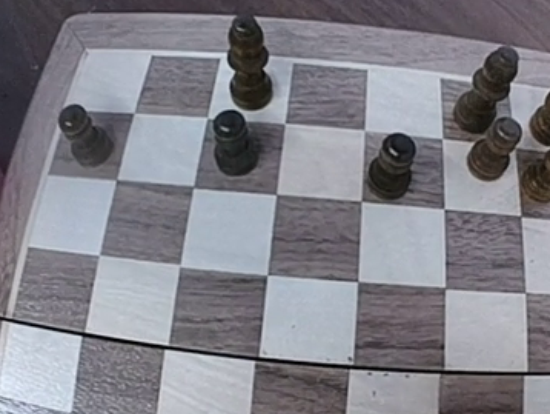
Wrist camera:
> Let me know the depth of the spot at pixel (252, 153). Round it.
~0.19 metres
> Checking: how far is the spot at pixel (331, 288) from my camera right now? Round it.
~0.17 metres
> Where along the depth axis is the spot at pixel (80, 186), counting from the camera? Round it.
~0.19 metres
